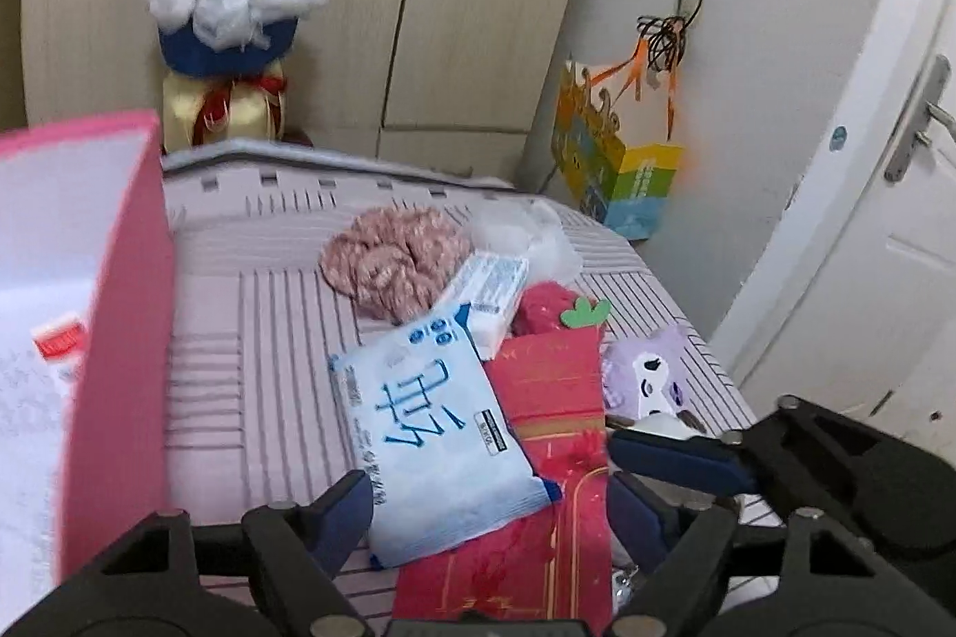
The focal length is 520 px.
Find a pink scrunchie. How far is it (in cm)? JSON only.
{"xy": [394, 259], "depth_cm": 30.5}
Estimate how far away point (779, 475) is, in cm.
13.7
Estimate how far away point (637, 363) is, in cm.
28.4
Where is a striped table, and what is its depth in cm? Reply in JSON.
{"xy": [253, 321], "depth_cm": 28.5}
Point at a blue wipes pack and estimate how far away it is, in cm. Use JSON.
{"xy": [432, 431], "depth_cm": 22.6}
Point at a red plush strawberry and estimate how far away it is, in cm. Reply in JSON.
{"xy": [549, 304], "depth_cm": 31.3}
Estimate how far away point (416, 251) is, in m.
0.314
